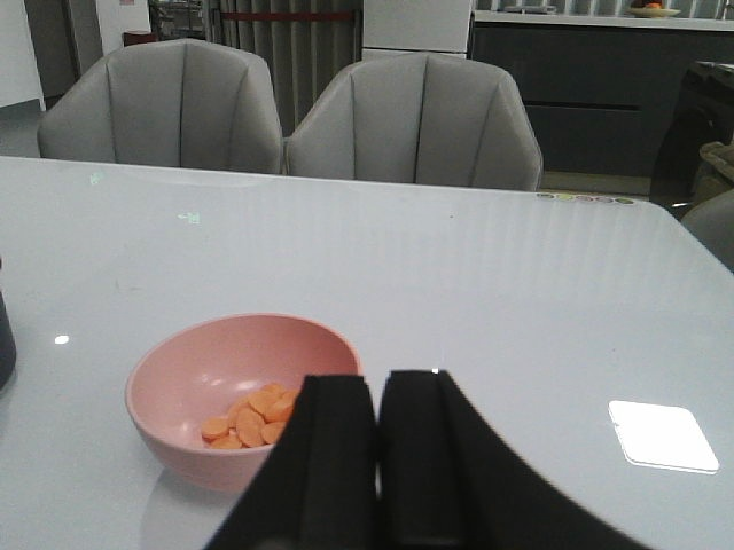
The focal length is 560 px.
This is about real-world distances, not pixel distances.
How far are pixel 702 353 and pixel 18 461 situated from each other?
1.712 ft

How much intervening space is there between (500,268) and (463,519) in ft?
1.84

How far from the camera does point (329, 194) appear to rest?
832 mm

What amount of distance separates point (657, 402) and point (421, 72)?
88.2 centimetres

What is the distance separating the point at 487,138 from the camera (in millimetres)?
1081

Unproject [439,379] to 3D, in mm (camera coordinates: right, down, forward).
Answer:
(15, 23, 110)

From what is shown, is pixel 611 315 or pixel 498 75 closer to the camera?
pixel 611 315

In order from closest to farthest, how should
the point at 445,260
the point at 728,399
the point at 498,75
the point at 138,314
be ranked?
the point at 728,399 < the point at 138,314 < the point at 445,260 < the point at 498,75

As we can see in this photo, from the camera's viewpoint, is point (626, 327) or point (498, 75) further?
point (498, 75)

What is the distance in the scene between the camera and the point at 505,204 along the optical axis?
2.664ft

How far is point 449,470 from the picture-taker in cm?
8.7

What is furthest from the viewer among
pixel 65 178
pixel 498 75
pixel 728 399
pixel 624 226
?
pixel 498 75

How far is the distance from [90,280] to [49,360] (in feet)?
0.46

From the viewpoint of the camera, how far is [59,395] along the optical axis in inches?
16.09

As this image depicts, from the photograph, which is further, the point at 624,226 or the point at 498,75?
the point at 498,75

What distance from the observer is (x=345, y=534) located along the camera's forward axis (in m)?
0.07

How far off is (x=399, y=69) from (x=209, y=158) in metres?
0.43

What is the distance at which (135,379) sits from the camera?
1.100 feet

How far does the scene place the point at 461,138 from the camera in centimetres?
111.6

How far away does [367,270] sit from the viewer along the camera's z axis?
60.6cm

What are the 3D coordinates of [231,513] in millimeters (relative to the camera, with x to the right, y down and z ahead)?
(-17, 32, 73)

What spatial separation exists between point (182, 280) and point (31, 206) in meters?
0.32

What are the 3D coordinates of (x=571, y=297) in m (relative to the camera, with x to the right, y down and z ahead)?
(0.208, 0.036, 0.568)
